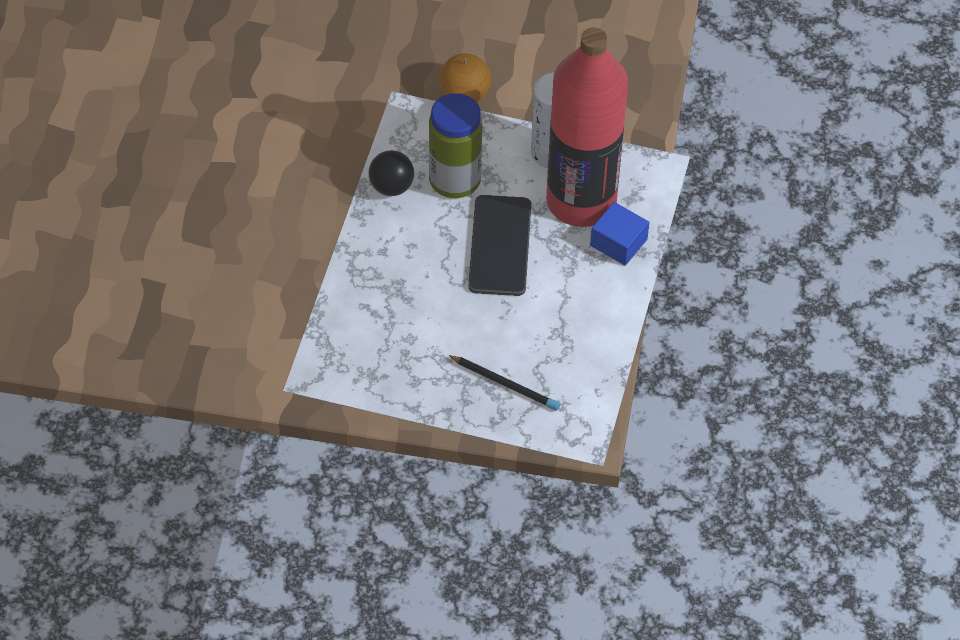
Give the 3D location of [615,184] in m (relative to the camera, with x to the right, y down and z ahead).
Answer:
(0.165, -0.165, 3.386)

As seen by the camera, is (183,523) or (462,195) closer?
(462,195)

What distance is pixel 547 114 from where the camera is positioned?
3.38m

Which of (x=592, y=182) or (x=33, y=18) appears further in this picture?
(x=33, y=18)

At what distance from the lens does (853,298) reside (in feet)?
13.57

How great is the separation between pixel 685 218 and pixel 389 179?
0.92m

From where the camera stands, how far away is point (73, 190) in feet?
11.29

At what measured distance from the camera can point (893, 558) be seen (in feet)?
12.77

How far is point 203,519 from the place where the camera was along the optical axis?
12.822 ft

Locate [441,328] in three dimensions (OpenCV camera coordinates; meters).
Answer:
(-0.046, 0.010, 3.335)

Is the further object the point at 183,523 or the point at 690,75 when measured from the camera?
the point at 690,75

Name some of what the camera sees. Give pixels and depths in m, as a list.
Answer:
- jar (455, 145): 3.346 m
- pencil (507, 382): 3.282 m

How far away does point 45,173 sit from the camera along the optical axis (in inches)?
136.01

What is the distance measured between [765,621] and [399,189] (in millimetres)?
867

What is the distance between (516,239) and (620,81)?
271 mm

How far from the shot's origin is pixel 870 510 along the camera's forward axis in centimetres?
393.3

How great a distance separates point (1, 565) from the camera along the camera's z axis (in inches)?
152.07

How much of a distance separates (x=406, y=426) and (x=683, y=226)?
1058mm
